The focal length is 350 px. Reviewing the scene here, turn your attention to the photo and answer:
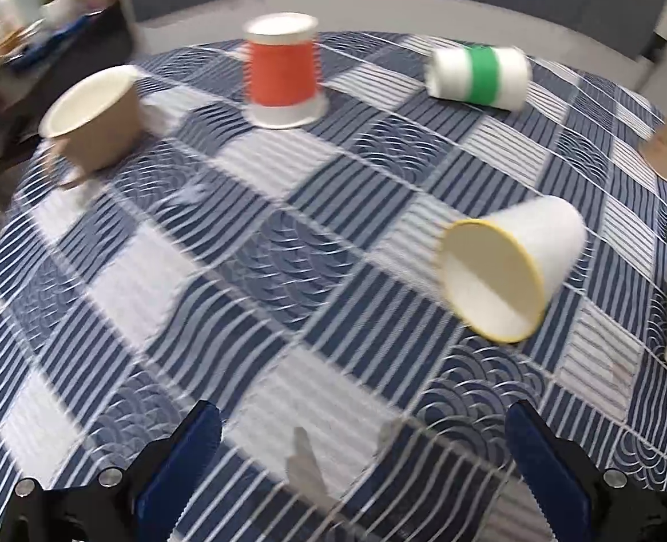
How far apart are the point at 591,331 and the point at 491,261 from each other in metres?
0.12

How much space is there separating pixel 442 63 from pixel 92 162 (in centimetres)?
33.1

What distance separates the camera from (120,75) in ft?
0.82

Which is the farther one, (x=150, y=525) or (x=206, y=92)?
(x=206, y=92)

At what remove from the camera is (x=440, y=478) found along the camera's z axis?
0.17 meters

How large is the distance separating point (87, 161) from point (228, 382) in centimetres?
24.0

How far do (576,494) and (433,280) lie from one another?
0.581 ft

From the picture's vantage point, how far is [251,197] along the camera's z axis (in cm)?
25.6

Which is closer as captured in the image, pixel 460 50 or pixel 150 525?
pixel 150 525

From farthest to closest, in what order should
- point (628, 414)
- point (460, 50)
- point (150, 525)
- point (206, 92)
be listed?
point (206, 92), point (460, 50), point (628, 414), point (150, 525)

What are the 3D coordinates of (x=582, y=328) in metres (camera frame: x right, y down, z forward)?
(0.182, 0.038, 0.210)

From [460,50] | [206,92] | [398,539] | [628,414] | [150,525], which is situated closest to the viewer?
[150,525]

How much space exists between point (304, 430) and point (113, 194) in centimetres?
24.9

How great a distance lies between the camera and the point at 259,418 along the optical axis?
0.603 ft

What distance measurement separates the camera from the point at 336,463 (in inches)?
6.79

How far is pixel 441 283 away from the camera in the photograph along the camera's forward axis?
214 mm

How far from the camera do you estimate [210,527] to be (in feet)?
0.50

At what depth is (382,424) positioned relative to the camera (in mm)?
183

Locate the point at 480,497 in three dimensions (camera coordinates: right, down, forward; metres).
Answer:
(0.084, 0.129, 0.161)

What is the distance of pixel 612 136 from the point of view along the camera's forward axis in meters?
0.33

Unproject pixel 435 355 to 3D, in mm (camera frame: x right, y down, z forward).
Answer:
(61, 50, 203)

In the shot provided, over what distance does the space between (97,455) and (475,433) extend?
238 millimetres

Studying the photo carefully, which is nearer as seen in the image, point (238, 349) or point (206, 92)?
point (238, 349)
